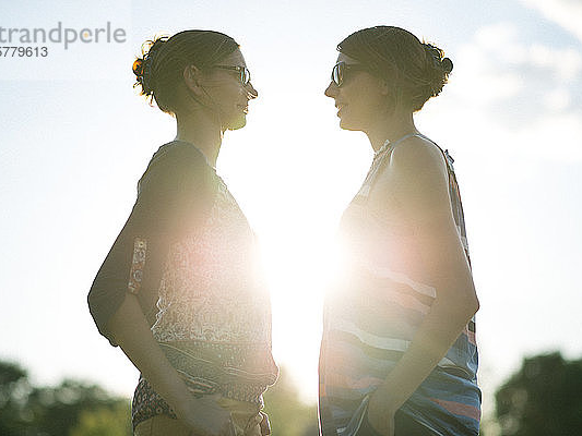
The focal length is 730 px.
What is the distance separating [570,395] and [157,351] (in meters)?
57.1

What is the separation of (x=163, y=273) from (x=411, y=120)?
154 centimetres

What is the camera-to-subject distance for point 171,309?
326cm

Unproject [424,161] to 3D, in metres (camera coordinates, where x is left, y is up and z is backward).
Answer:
(-0.60, 0.25, -3.28)

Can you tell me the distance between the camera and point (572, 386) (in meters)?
54.6

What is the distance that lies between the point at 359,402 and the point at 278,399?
7587cm

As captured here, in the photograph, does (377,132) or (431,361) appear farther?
(377,132)

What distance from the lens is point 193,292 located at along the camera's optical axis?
3.31 meters

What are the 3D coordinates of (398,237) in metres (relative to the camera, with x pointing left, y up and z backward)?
(-0.49, -0.09, -3.31)

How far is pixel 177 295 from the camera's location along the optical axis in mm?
3272

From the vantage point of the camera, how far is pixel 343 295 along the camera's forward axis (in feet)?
11.3

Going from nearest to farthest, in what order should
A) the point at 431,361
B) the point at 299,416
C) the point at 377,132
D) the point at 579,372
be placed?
the point at 431,361
the point at 377,132
the point at 579,372
the point at 299,416

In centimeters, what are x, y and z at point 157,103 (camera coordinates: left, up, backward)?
(73, 63, -398)

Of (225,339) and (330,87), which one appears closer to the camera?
(225,339)

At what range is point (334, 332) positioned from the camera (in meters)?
3.41

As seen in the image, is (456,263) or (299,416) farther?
(299,416)

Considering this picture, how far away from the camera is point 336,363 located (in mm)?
3354

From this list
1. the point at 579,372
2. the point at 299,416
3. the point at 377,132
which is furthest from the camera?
the point at 299,416

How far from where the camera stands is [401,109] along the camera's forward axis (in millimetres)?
3821

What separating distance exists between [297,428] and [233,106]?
253 ft

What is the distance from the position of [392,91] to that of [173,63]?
3.83 feet

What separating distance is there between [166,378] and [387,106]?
1834 mm

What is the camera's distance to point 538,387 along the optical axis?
2260 inches
